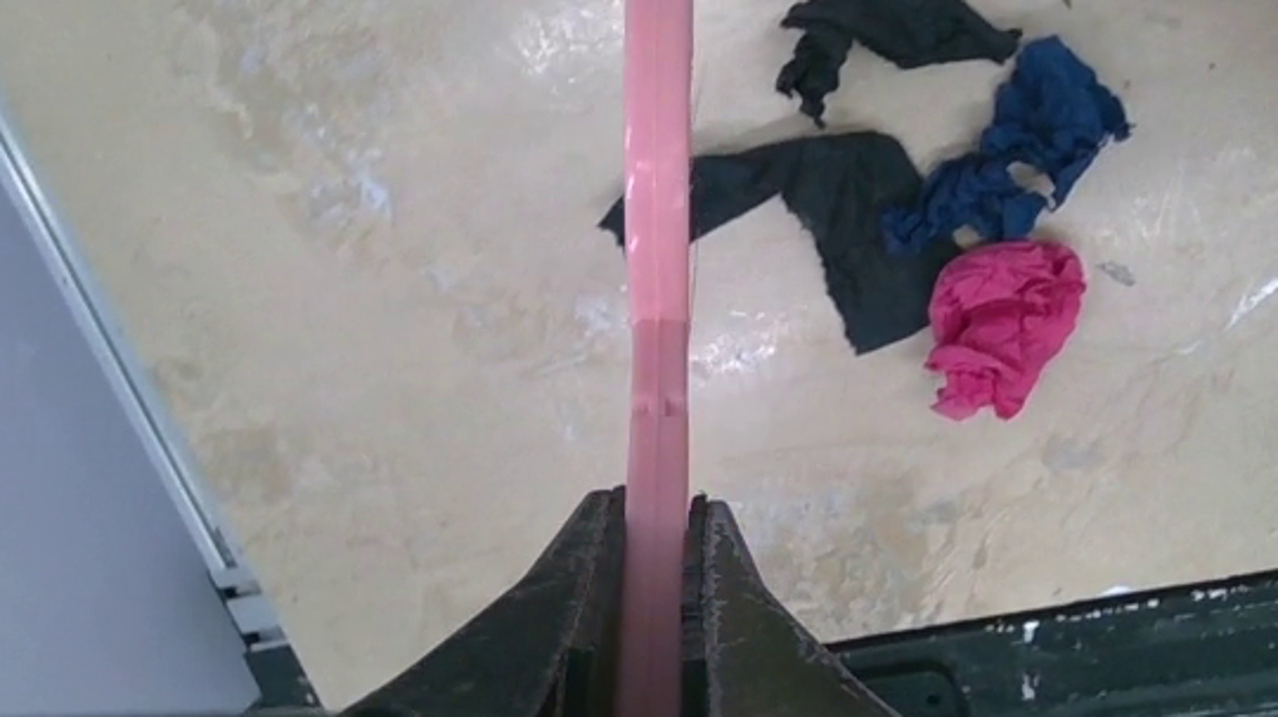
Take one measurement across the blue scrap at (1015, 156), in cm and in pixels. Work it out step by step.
Physical size ≈ 7.7 cm
Endpoints: (941, 236), (1093, 73)
Apparent size = sqrt((1093 - 941)^2 + (236 - 73)^2) = 223 px
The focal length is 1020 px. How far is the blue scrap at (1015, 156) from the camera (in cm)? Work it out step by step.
Depth = focal length * physical size / apparent size = 1020 * 7.7 / 223 = 35.2 cm
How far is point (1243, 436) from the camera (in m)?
0.395
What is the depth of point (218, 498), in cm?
50.6
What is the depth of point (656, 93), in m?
0.150
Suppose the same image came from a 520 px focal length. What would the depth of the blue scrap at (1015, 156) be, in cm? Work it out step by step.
Depth = focal length * physical size / apparent size = 520 * 7.7 / 223 = 18.0 cm
